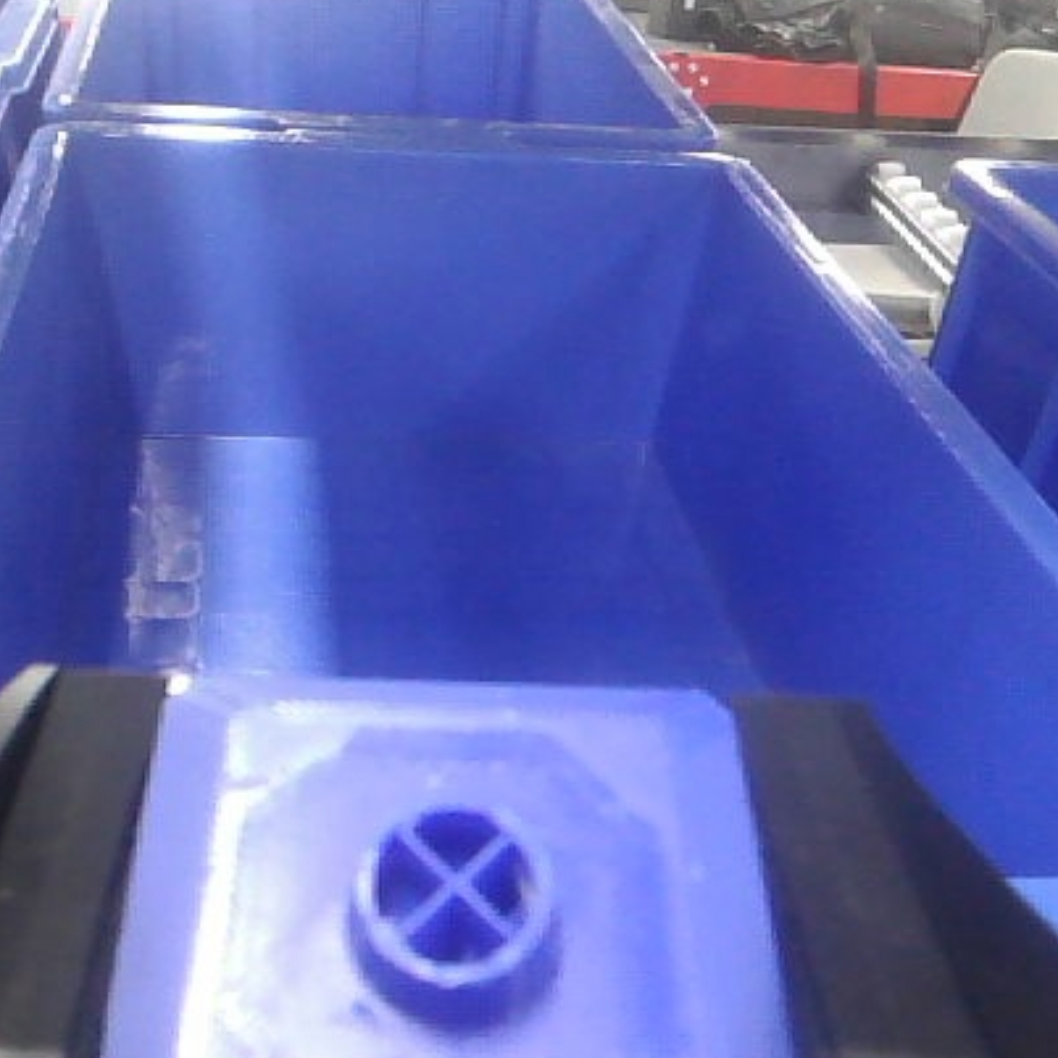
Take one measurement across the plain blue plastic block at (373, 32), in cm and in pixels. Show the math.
Actual span ≈ 33.6 cm
Edges: (81, 18), (643, 46)
Apparent span = √((643 − 81)² + (46 − 18)²) = 563 px
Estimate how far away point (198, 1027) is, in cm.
7.8
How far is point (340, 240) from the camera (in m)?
0.644
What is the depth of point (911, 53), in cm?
239.5
